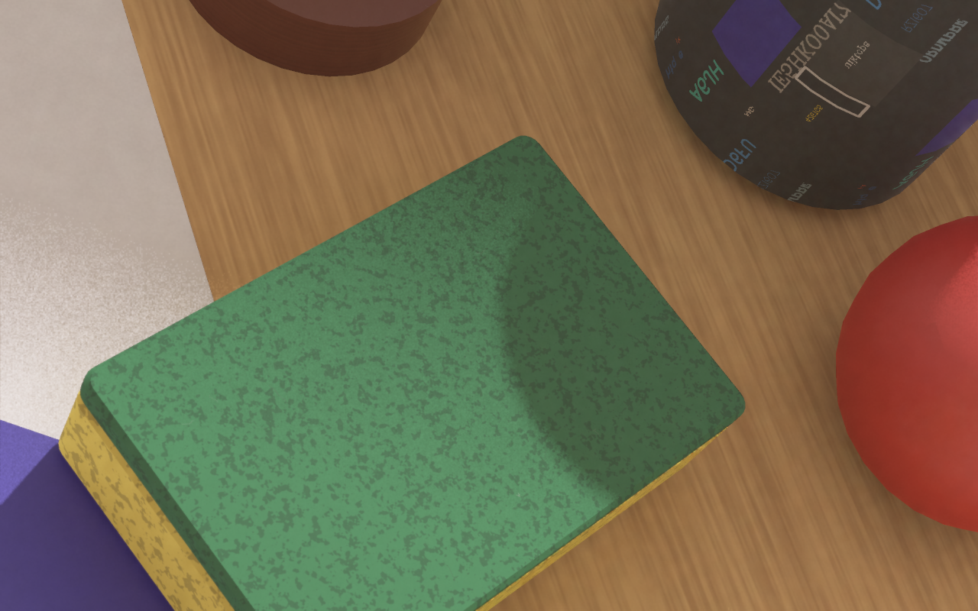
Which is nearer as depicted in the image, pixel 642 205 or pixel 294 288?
pixel 294 288

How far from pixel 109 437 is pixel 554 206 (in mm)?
106

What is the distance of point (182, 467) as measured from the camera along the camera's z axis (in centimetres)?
33.0

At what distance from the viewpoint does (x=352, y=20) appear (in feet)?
1.329

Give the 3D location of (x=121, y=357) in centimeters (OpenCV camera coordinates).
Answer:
(-6.6, 0.9, 33.6)

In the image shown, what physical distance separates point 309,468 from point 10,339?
2.70 inches

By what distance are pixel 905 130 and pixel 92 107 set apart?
0.582 feet

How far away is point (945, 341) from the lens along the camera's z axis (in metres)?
0.378

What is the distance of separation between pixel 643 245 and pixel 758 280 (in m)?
0.029

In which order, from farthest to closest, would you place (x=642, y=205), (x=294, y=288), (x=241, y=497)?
(x=642, y=205) → (x=294, y=288) → (x=241, y=497)

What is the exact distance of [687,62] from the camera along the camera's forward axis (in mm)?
437

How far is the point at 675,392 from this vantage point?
376mm

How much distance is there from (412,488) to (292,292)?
1.73 inches

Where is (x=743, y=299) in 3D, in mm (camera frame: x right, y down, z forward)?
(59, -1, 432)

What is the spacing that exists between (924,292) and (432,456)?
0.362 ft

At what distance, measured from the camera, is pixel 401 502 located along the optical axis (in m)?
0.342

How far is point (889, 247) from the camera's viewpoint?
456 mm

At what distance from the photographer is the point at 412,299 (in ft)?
1.193

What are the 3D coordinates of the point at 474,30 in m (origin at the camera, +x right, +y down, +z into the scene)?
(-0.003, -0.065, 0.441)

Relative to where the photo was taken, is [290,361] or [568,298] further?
[568,298]

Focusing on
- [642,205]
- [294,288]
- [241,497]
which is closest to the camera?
[241,497]

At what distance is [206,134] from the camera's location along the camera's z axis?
15.78 inches
